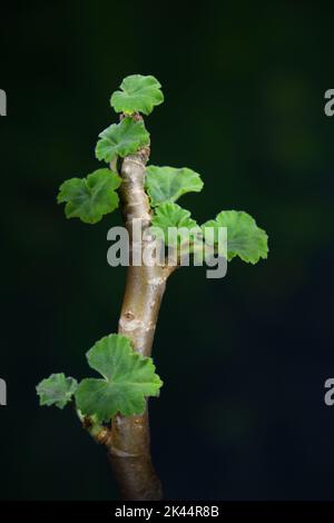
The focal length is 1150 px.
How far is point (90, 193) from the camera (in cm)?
42.5
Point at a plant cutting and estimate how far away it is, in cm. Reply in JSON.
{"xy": [144, 282], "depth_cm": 42.3}
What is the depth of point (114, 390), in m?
0.405
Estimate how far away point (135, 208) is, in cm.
42.2
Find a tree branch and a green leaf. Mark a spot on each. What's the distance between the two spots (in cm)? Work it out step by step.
Tree branch: pixel (141, 338), depth ≈ 42.3 cm
Green leaf: pixel (117, 380), depth ≈ 40.8 cm
Offset across the image ≈ 1.6 cm
Depth offset = 42.3 - 40.8 = 1.5 cm
Distance = sqrt(offset across the image^2 + depth offset^2) = sqrt(1.6^2 + 1.5^2) = 2.2 cm
